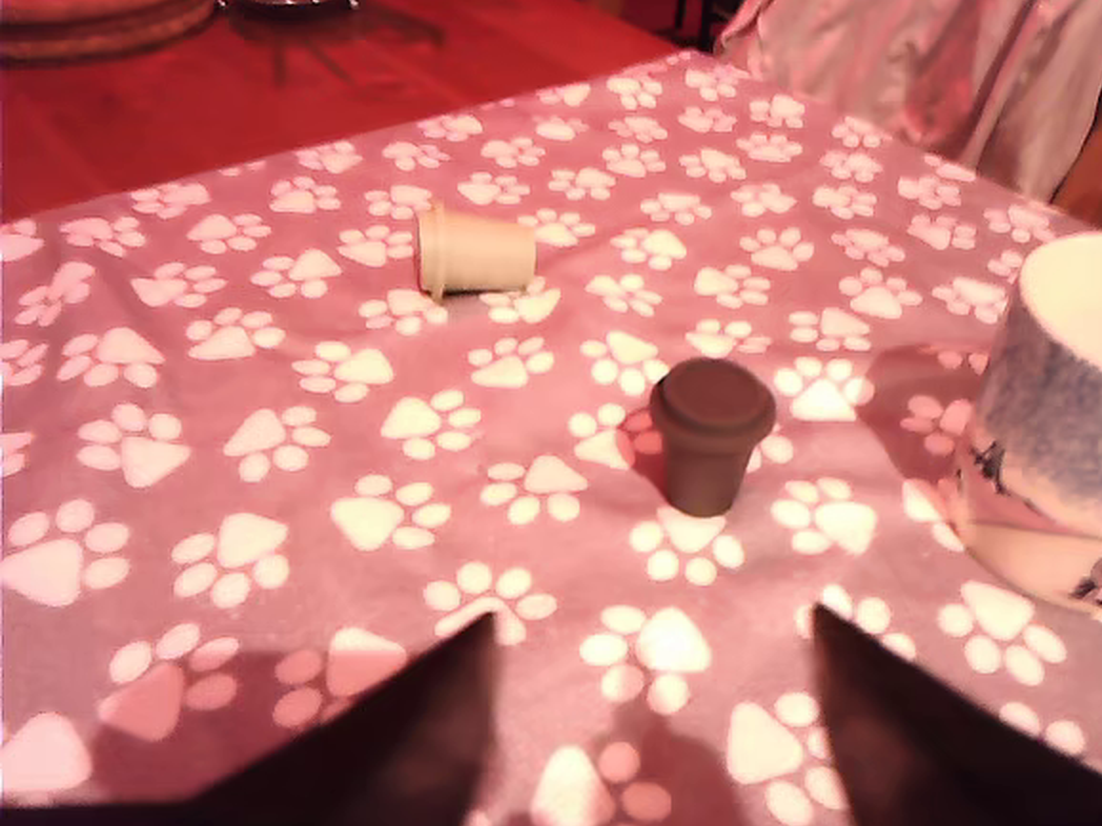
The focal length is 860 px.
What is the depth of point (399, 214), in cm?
38.1
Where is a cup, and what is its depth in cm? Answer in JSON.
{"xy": [1087, 502], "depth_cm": 21.8}
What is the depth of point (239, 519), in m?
0.25
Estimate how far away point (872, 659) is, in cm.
10.7
